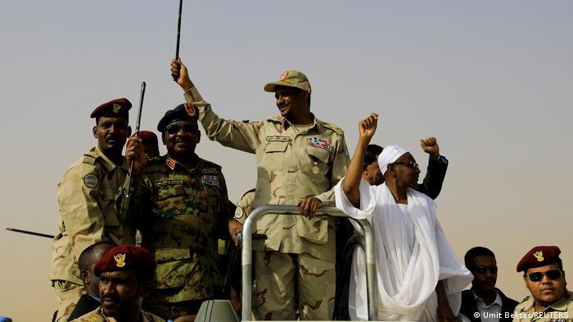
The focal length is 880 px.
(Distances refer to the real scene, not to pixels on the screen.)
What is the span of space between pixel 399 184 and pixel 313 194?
2.18ft

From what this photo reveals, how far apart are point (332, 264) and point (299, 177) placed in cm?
71

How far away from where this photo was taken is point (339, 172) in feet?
22.5

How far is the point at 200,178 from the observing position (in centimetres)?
694

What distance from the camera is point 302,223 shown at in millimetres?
6488

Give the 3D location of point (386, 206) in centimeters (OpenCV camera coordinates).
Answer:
(73, 33, 638)

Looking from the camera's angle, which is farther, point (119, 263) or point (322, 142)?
point (322, 142)

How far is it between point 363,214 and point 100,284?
73.9 inches

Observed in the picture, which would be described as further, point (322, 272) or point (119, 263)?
point (322, 272)

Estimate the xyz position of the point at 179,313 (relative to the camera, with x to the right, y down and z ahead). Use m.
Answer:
(-0.80, 1.14, 6.56)

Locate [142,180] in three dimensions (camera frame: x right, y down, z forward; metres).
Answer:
(-1.11, 0.15, 6.77)

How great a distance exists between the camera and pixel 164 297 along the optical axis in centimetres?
658

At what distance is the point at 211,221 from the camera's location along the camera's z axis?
6.82 m

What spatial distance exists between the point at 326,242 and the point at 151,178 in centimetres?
145

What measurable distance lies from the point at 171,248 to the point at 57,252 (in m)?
0.87

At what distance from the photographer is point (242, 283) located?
18.6 feet

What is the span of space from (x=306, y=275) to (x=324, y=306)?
0.84ft

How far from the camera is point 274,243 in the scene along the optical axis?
646 centimetres

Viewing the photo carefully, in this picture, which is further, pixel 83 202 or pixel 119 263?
pixel 83 202

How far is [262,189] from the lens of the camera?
6.80m

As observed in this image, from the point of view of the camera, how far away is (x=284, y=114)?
273 inches
